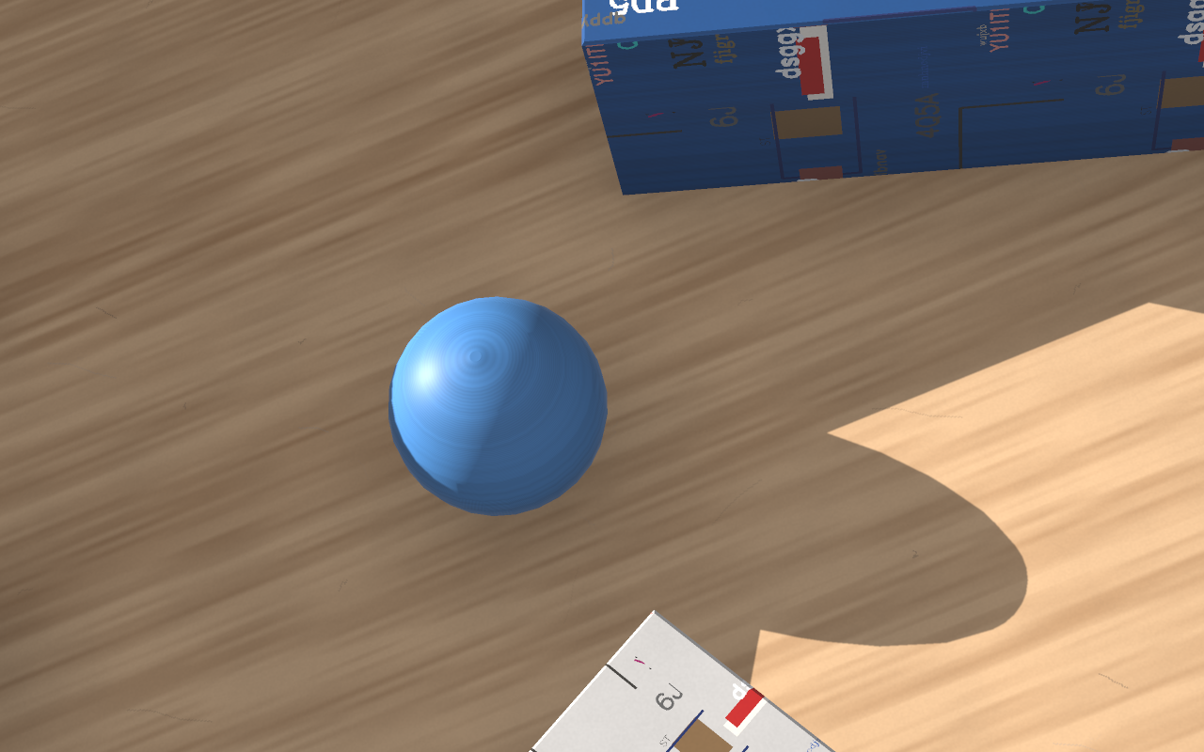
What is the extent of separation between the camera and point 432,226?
61.2 cm

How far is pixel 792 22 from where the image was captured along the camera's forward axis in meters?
0.534

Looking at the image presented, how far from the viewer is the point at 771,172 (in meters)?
0.595

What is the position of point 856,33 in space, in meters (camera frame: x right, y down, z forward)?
(0.064, -0.087, 0.536)

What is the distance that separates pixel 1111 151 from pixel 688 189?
0.386 feet

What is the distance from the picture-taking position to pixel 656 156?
58.7 centimetres

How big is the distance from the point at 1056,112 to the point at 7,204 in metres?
0.309

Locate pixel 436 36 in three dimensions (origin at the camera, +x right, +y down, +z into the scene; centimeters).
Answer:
(-5.0, -10.3, 64.2)

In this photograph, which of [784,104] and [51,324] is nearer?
[784,104]

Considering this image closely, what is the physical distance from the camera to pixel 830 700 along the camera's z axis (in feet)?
1.741

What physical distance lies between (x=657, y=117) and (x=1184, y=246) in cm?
14.6

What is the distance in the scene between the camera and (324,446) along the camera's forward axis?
1.919ft

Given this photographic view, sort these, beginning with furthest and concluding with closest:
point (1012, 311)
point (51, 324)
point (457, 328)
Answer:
point (51, 324) > point (1012, 311) > point (457, 328)

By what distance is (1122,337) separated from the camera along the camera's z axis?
22.16 inches

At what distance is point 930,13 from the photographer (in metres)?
0.529

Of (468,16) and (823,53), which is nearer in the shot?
(823,53)

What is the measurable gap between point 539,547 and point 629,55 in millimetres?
131
